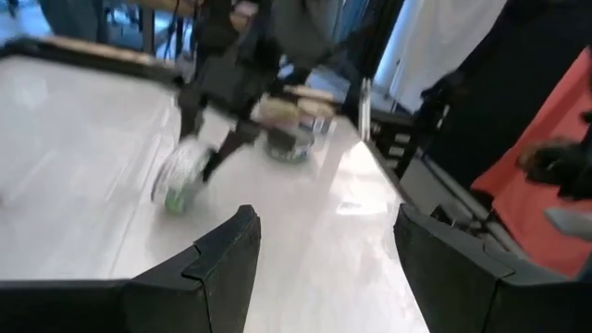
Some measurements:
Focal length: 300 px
- Which is closer: the spot at <526, 203>, the spot at <51, 140>?
= spot at <51, 140>
- Which is closer: the spot at <247, 38>, the spot at <221, 230>?
= spot at <221, 230>
- Which is closer: the spot at <431, 43>, the spot at <467, 307>?
= spot at <467, 307>
- Roughly how far is the spot at <525, 257> from the spot at <526, 203> in the actual scene (cm)?
= 32.8
- So how far away from us is the spot at <525, 257> in this picture (cm)?
= 180.7
- The spot at <431, 43> is how far from the spot at <51, 140> (cm)?
= 313.5
- How far is the spot at <247, 38> located from the spot at <221, 230> (cm)?
= 29.5
